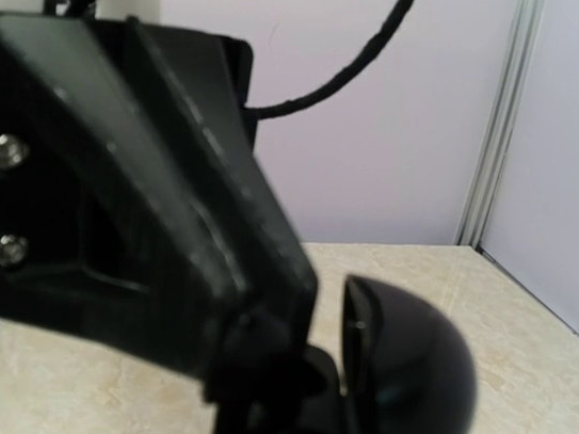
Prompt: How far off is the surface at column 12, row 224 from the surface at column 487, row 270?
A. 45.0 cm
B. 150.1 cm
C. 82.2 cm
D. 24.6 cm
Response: C. 82.2 cm

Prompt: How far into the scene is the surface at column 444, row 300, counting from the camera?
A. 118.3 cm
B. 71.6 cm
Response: B. 71.6 cm

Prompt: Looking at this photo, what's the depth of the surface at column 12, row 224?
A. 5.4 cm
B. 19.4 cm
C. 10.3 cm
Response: C. 10.3 cm

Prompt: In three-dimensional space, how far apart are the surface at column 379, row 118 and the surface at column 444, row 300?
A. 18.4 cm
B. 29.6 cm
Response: B. 29.6 cm

